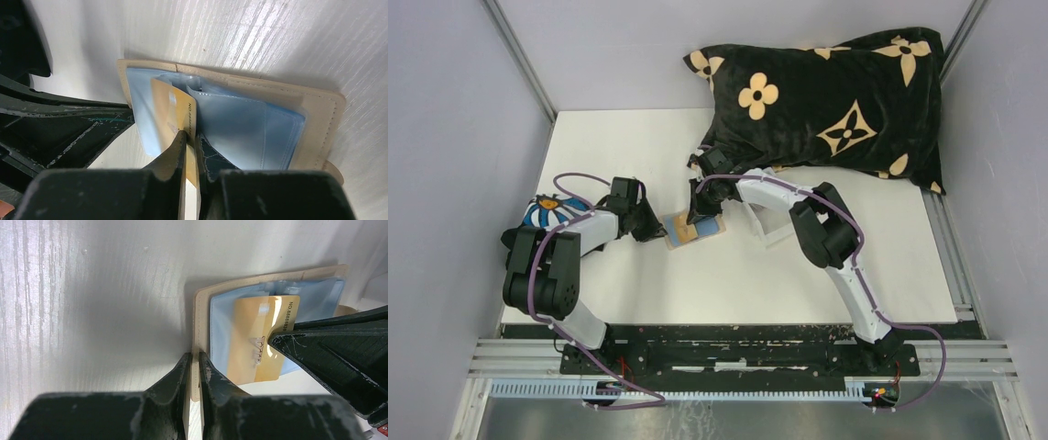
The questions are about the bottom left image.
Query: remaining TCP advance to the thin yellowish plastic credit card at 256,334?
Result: 1.7 cm.
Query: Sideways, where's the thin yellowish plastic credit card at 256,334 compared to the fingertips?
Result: 5.0 cm right.
